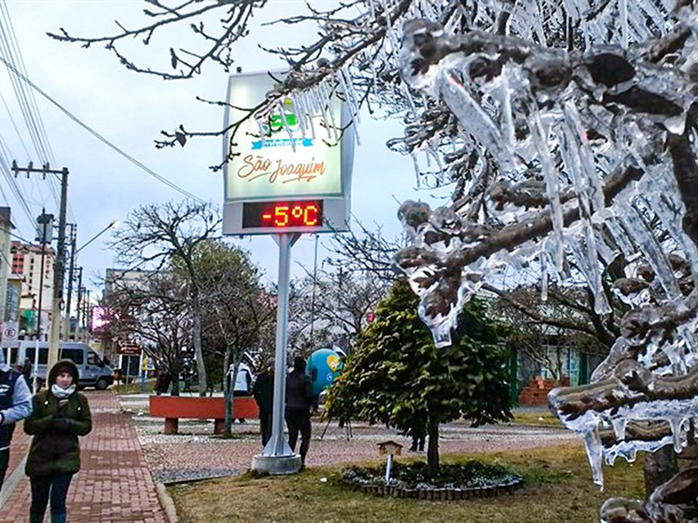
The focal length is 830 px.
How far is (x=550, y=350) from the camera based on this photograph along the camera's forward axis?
33.0 meters

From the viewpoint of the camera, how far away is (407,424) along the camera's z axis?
31.9ft

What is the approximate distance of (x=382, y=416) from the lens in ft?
31.9

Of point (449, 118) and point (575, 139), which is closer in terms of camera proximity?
point (575, 139)

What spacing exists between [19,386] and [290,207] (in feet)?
16.6

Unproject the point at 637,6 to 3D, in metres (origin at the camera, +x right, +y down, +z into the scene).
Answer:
(1.09, -0.96, 3.11)

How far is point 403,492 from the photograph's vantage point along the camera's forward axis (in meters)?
9.10

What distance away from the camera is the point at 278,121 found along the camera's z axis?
19.5 feet

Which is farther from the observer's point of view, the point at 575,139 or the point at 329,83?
the point at 329,83

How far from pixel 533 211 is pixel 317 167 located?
8754mm

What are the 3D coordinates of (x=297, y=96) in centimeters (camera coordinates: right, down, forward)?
(-29, -94, 469)

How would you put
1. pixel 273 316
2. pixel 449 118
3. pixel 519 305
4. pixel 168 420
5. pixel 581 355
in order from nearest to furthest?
1. pixel 449 118
2. pixel 519 305
3. pixel 168 420
4. pixel 273 316
5. pixel 581 355

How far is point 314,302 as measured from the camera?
32.0 m

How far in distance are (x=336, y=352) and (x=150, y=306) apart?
7.74 meters

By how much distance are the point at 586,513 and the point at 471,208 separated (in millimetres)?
6191

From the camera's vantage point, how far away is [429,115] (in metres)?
4.65

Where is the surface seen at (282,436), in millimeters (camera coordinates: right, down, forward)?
(-880, 2330, 10964)

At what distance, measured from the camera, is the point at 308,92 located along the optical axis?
472 centimetres

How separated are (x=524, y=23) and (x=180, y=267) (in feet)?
96.7

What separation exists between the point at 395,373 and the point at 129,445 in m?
7.62

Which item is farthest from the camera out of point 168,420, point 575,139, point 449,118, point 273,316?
point 273,316

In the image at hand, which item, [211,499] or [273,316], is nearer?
[211,499]

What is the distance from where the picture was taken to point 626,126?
6.73 feet
